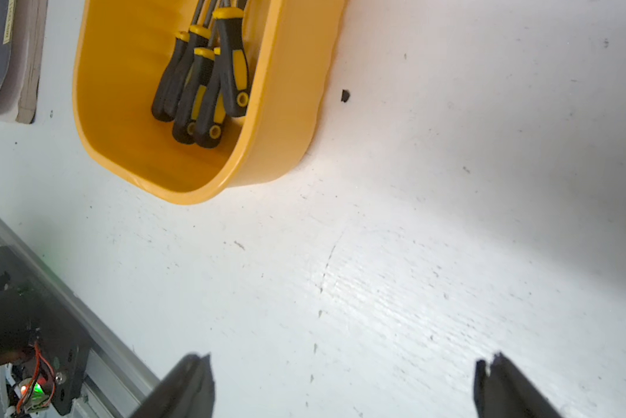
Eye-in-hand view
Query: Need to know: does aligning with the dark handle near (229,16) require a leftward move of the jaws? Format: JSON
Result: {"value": true}
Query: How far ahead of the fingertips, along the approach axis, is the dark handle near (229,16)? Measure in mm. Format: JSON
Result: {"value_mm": 186}
